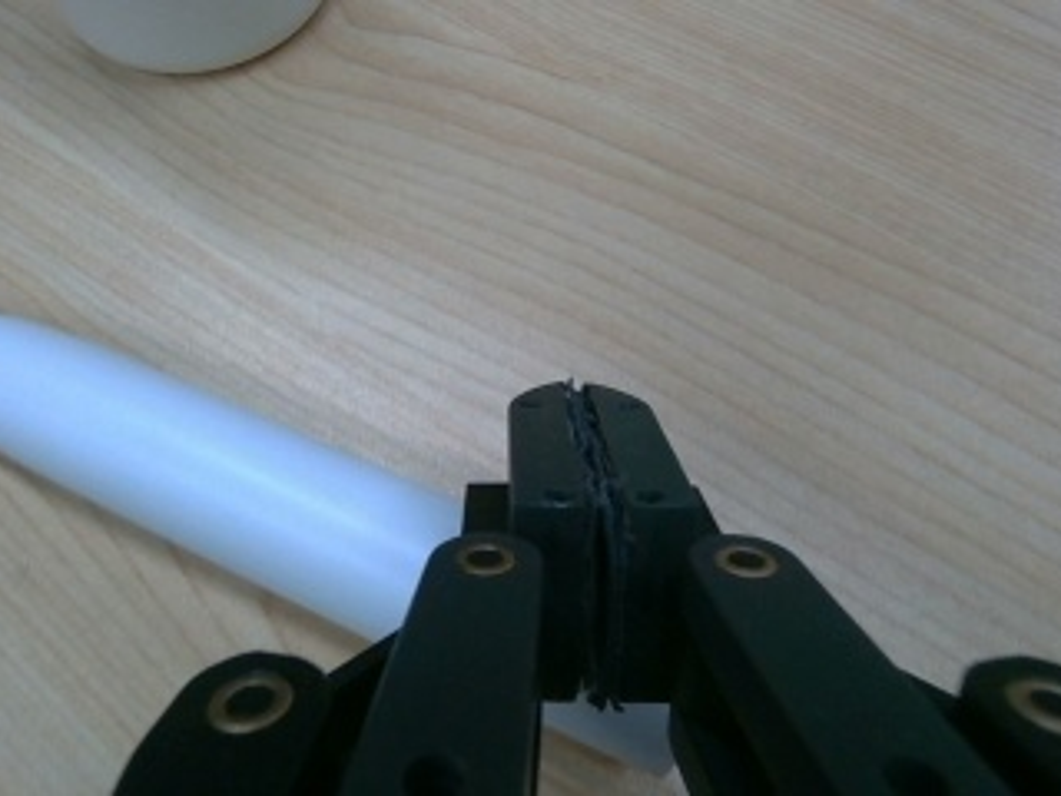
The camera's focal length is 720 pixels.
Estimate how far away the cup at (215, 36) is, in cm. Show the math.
True span ≈ 5.0 cm
Endpoints: (77, 36), (290, 36)
Span in pixels = 290 - 77 = 213 px
Depth = focal length × true span / span in pixels = 720 × 5.0 / 213 = 16.9 cm
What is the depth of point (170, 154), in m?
0.167
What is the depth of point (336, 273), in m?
0.152
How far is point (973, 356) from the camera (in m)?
0.141
